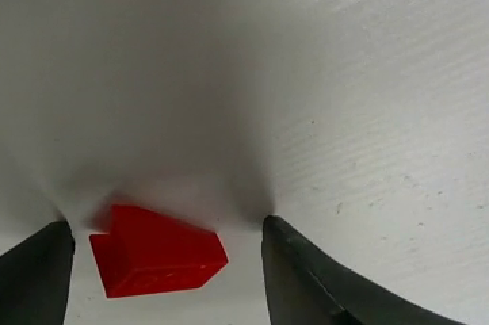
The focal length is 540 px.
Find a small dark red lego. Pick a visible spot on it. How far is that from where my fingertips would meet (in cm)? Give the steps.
Where the fingertips would meet: pixel (166, 230), depth ≈ 14.9 cm
Small dark red lego: pixel (151, 252), depth ≈ 14.0 cm
Forward = object depth - fingertip depth = 14.0 - 14.9 = -0.9 cm
Right of the fingertips ≈ -0.4 cm
Down from the fingertips ≈ 0.5 cm
Total distance = √(forward² + right² + down²) = √((-0.9)² + (-0.4)² + 0.5²) = 1.1 cm
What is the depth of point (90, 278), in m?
0.168
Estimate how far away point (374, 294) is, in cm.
8.9
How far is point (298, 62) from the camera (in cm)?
11.4
